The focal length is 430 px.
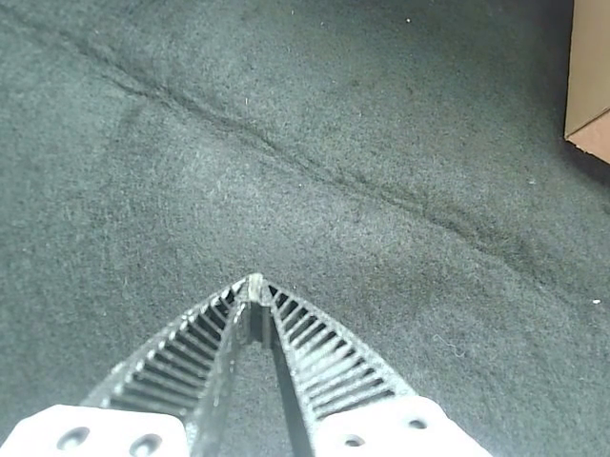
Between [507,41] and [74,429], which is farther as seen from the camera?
[507,41]

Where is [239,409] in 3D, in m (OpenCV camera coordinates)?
(-0.019, 0.063, 0.148)

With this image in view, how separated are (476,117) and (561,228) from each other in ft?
0.238

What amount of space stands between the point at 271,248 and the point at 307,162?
0.043 m

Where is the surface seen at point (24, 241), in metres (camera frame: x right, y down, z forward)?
(-0.090, 0.006, 0.144)

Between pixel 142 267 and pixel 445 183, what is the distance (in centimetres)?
14.3

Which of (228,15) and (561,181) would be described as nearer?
(228,15)

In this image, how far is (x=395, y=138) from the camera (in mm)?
207

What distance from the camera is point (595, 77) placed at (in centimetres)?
24.8

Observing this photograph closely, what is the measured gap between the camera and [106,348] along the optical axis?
0.464ft

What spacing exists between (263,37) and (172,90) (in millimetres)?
53

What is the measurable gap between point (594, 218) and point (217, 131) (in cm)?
20.5

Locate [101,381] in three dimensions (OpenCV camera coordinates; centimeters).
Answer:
(-6.2, 5.0, 13.8)

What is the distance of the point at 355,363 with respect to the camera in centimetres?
9.2

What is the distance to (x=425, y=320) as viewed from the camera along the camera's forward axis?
182 mm

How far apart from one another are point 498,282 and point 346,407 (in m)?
0.146

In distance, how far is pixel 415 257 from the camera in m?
0.190

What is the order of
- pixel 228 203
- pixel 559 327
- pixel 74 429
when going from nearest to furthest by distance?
pixel 74 429
pixel 228 203
pixel 559 327

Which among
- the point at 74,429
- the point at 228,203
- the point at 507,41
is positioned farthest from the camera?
the point at 507,41

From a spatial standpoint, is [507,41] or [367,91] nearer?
[367,91]

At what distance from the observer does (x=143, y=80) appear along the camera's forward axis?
17.6cm

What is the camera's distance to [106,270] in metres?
0.149

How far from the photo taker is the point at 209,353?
94 mm
